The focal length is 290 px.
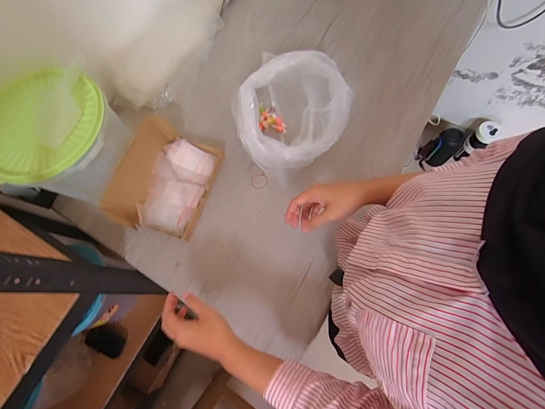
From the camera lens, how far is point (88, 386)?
0.77 m

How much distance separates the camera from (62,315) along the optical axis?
1.548 feet

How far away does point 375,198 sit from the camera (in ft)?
1.33

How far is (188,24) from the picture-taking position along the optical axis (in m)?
0.74

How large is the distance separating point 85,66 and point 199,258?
533 mm

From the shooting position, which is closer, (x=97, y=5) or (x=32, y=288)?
(x=32, y=288)

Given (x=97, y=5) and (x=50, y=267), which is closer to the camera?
(x=50, y=267)

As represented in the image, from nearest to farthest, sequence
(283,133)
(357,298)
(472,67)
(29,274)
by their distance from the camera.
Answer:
(357,298)
(29,274)
(283,133)
(472,67)

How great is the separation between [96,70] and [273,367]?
0.75 m

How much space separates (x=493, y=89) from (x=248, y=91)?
1064 millimetres

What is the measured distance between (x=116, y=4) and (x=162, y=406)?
1292 mm

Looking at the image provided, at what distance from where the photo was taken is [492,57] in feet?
3.16

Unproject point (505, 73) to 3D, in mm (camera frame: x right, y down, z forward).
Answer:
(810, -455, 993)

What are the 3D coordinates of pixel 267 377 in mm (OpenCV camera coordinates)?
(-7, 221, 365)

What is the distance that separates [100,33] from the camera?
25.71 inches

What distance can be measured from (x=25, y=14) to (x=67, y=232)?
1.624ft

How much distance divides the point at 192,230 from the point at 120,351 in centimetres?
49.7

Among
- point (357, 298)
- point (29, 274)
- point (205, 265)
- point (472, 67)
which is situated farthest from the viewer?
point (472, 67)

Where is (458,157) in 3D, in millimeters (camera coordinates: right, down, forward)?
(843, -212, 1291)

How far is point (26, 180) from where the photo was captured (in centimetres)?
43.4

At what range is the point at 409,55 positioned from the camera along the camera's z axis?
2.233ft

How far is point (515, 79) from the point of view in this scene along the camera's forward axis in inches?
39.16

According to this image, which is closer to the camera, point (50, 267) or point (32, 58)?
point (50, 267)
